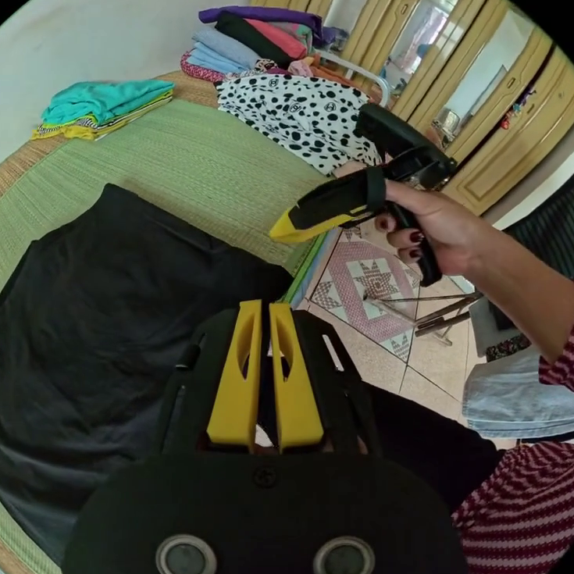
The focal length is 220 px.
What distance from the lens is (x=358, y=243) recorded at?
3.721 ft

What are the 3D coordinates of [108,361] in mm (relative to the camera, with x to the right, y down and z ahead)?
(-183, 72, 167)

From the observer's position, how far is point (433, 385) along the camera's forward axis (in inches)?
36.99

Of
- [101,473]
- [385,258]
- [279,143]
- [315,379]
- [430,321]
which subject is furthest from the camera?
[385,258]

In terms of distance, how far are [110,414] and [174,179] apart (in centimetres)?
36.3

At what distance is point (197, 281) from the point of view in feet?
0.740

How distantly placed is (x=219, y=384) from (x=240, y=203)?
12.61 inches

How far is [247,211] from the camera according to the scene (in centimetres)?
33.2

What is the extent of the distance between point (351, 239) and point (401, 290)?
0.381m

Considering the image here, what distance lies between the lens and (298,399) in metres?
0.069

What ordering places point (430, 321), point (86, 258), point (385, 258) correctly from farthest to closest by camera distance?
point (385, 258), point (430, 321), point (86, 258)

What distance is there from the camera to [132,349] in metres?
0.181

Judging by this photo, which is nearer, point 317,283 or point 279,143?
point 279,143

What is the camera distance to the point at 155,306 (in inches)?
8.04

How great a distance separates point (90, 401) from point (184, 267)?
0.595 ft

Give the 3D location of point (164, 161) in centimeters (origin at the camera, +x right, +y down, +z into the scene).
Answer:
(-22.6, -24.8, 34.3)

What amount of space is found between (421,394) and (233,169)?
46.86 inches

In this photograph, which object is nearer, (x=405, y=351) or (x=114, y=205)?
(x=114, y=205)

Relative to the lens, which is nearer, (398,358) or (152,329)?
(152,329)

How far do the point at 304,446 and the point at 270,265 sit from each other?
20.9cm

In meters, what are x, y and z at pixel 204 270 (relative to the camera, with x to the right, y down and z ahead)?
(-0.091, -0.020, 0.232)

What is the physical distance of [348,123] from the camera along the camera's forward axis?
497 mm

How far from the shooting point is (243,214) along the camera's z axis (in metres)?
0.326
